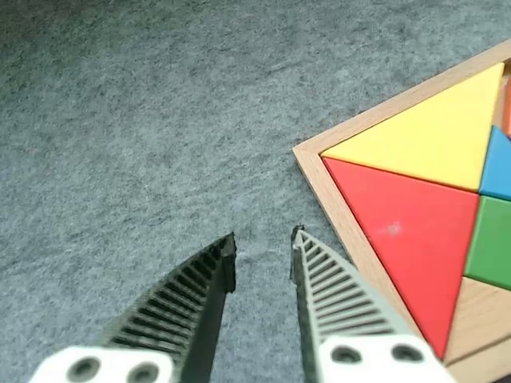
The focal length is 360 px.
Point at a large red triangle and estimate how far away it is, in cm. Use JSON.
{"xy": [416, 223], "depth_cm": 15.3}
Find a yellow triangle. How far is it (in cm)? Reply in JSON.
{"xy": [435, 141], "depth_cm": 16.4}
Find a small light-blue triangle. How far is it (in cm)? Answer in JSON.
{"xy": [496, 183], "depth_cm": 15.1}
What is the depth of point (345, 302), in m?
0.090
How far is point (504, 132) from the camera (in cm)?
15.9
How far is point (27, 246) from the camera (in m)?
0.210
